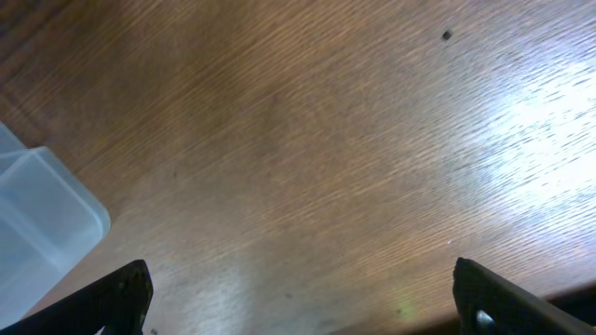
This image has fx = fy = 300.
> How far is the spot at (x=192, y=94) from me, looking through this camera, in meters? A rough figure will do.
roughly 0.18 m
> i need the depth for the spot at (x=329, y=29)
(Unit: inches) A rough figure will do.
roughly 6 in
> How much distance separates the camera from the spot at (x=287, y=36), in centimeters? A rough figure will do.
roughly 16 cm
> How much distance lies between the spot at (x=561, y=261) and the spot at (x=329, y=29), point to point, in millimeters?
roughly 203 mm
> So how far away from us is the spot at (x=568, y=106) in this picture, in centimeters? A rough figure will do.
roughly 16 cm
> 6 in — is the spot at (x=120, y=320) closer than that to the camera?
yes
